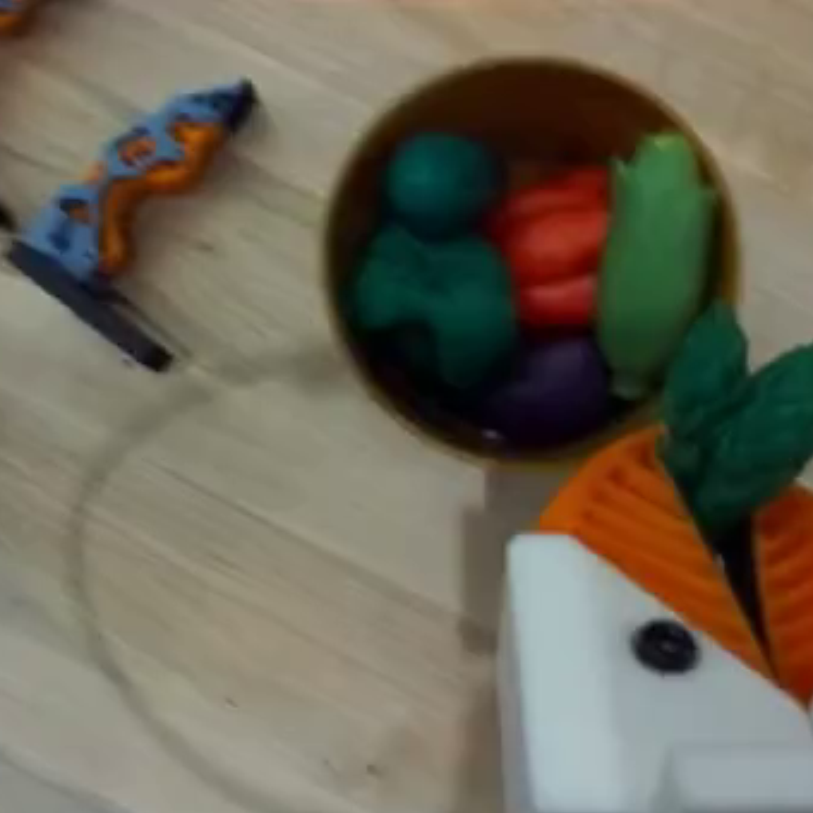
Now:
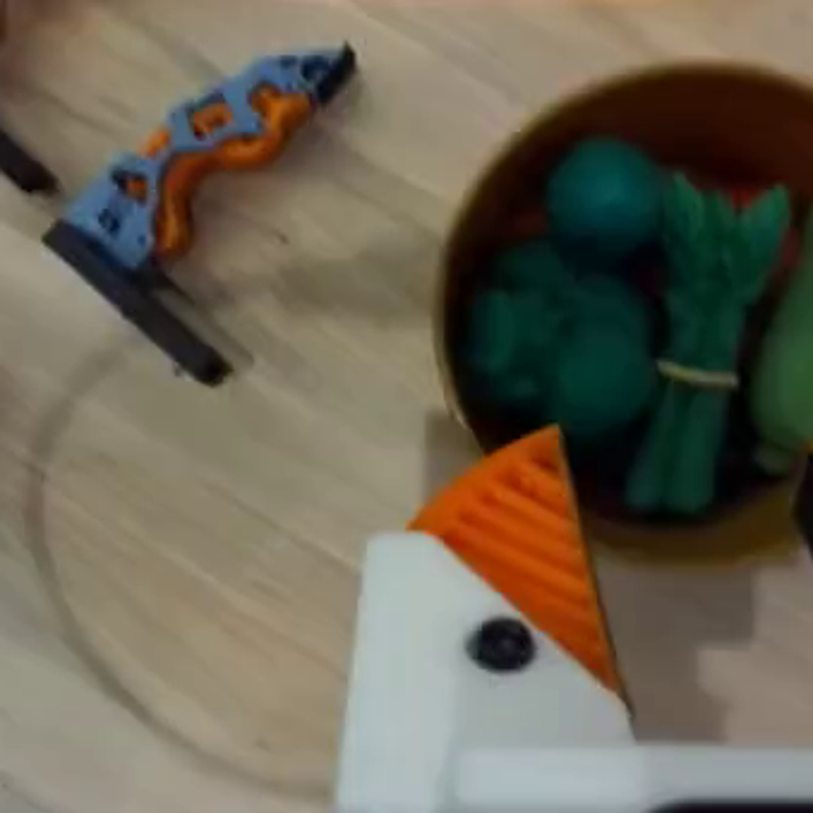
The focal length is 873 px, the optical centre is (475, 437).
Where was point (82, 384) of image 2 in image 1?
[47, 390]
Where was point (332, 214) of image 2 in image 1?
[251, 227]
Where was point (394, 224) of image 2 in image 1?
[304, 230]
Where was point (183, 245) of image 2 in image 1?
[125, 259]
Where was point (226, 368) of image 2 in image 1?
[170, 358]
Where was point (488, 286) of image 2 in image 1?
[371, 258]
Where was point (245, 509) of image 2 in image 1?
[197, 484]
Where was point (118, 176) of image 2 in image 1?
[64, 204]
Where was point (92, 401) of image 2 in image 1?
[57, 403]
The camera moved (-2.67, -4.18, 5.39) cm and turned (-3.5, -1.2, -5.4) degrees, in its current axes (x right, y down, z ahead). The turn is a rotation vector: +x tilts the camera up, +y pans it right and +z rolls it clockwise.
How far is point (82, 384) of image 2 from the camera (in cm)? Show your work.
In image 1: (47, 390)
Lens distortion: small
Corrected for the turn = (47, 390) rotated by (3.5, 1.2, 5.4) degrees = (76, 298)
Shift in y = 298 - 384 = -86 px
Pixels from centre = 298 - 437 = -139 px
Depth = (focal length * move down - pixels from centre * move ahead) / shift = (873 * (-4.18) - (-139) * 5.39) / (-86) = (-3649.14 - (-749.21)) / (-86) = -2899.93 / (-86) = 33.7 cm
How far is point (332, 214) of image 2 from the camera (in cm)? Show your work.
In image 1: (251, 227)
Lens distortion: small
Corrected for the turn = (251, 227) rotated by (3.5, 1.2, 5.4) degrees = (290, 151)
Shift in y = 151 - 214 = -63 px
Pixels from centre = 151 - 437 = -286 px
Depth = (focal length * move down - pixels from centre * move ahead) / shift = (873 * (-4.18) - (-286) * 5.39) / (-63) = (-3649.14 - (-1541.54)) / (-63) = -2107.6 / (-63) = 33.5 cm
